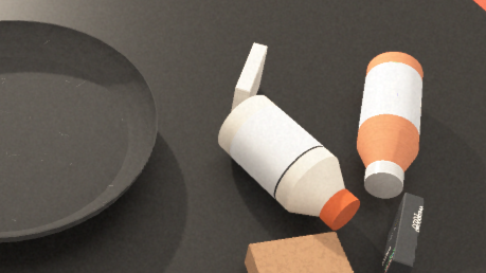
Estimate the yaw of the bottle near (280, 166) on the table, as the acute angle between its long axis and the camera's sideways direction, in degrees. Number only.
49

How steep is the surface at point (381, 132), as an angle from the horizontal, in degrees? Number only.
34

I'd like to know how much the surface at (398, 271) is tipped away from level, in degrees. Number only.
90

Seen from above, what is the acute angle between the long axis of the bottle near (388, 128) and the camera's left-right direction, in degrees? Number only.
78

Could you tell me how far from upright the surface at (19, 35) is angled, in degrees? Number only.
41

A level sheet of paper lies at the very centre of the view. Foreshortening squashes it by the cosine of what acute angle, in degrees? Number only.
44

